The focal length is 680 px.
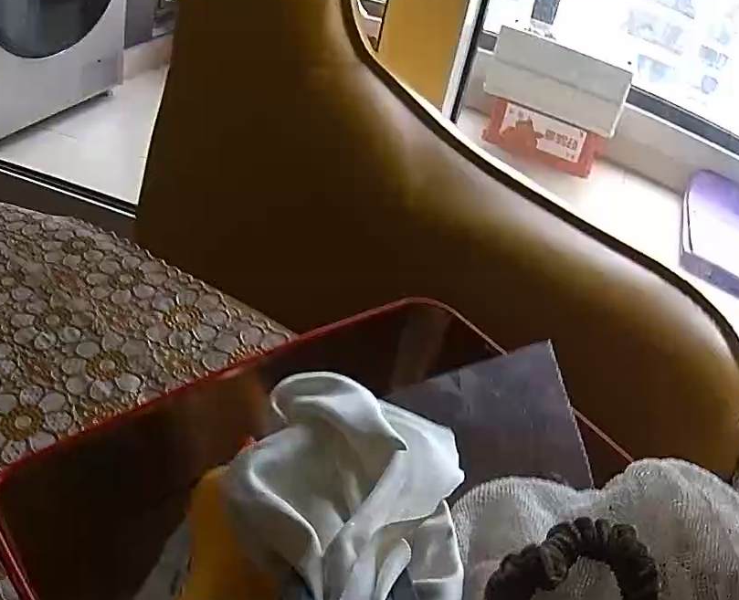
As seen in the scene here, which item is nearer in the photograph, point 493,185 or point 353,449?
point 353,449

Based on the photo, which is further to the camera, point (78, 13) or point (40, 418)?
point (78, 13)

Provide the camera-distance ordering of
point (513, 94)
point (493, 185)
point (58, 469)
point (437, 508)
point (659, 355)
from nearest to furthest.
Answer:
point (437, 508), point (58, 469), point (659, 355), point (493, 185), point (513, 94)

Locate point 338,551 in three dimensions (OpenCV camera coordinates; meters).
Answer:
(-0.006, 0.052, 0.135)

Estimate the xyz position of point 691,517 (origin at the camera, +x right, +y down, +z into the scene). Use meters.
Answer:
(0.090, 0.057, 0.167)

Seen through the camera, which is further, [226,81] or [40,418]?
[226,81]

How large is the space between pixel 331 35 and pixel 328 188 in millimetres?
140

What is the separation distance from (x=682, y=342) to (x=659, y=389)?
44 mm

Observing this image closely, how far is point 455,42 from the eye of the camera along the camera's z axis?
2.444 feet

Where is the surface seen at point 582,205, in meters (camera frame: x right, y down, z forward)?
(0.595, -0.281, 1.860)

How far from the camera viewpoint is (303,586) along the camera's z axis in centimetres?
12.6

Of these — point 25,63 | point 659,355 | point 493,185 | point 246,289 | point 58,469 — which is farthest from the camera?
point 25,63

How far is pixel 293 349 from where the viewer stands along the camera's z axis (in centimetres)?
23.2

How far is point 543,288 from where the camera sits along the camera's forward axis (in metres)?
0.536

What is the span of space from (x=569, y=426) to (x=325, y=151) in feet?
1.353

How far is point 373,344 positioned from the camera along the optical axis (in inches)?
10.01

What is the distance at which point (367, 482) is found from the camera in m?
0.154

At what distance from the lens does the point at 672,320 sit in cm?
52.9

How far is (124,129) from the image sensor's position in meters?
1.769

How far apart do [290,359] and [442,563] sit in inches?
4.09

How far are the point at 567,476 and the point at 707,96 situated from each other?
89.14 inches

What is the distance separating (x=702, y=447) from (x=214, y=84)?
0.531 metres

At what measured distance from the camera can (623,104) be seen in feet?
6.258
